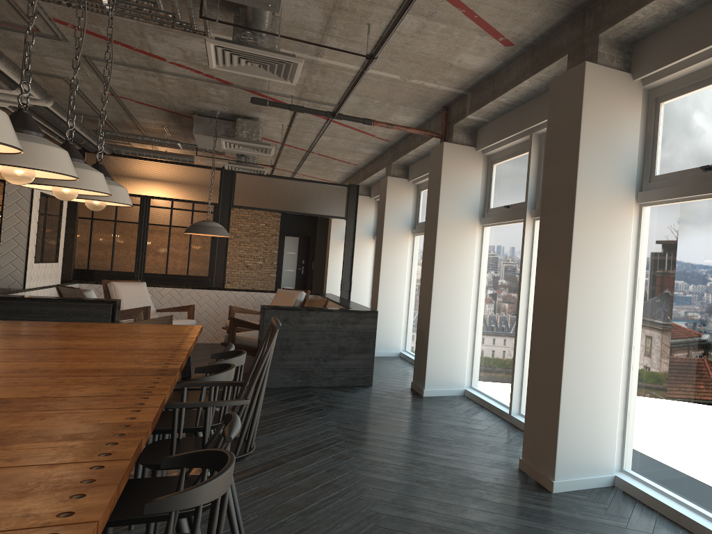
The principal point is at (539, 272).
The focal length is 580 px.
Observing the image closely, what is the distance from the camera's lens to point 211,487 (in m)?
1.47

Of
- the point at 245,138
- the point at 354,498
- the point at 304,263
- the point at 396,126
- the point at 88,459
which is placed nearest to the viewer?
the point at 88,459

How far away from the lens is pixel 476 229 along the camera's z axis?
6.25m

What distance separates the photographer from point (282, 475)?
3.51 m

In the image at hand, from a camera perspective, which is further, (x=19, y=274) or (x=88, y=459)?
(x=19, y=274)

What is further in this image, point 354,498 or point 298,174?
point 298,174

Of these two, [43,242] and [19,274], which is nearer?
[19,274]

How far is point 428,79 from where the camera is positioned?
5.44 meters

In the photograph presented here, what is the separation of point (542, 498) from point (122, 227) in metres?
9.52

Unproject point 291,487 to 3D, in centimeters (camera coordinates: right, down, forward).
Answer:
(-142, 124, 332)

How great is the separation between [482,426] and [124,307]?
17.5 feet

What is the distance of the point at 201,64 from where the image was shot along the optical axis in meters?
5.47

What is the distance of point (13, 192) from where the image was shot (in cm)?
584

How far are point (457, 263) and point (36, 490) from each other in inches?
197

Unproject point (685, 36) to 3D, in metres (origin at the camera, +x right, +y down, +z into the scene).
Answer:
(0.84, -1.36, 3.33)

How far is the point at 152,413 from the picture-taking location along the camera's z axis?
1.81 meters

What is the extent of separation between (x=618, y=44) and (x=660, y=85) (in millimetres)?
381

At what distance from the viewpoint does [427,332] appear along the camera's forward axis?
240 inches

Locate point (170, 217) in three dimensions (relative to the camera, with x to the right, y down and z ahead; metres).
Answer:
(-6.31, -0.94, 9.89)

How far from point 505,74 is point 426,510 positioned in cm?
354

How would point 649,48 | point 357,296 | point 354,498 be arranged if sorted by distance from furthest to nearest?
point 357,296 → point 649,48 → point 354,498

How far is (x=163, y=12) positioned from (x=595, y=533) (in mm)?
4303

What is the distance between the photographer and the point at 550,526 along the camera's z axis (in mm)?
3051
